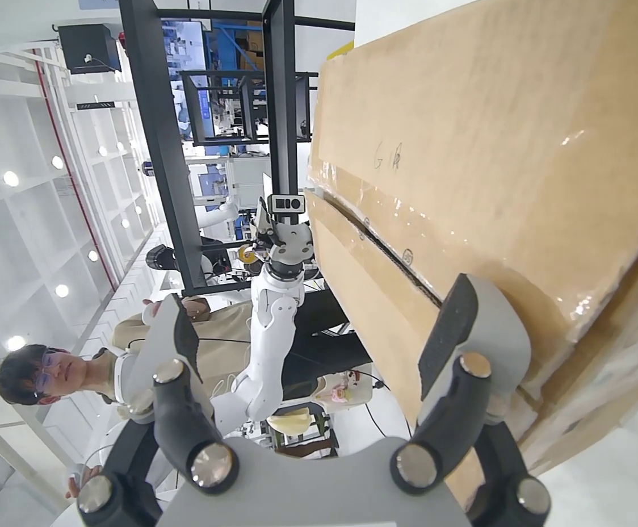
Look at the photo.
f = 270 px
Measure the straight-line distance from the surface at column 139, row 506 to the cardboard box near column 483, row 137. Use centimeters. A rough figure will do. 16 centimeters
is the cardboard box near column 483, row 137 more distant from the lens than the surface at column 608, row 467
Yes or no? no
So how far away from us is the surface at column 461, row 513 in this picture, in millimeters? 48 millimeters
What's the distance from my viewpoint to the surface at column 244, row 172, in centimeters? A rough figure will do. 327 centimeters
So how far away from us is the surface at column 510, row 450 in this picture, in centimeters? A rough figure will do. 7 centimeters
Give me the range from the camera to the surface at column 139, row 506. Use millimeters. 61 millimeters
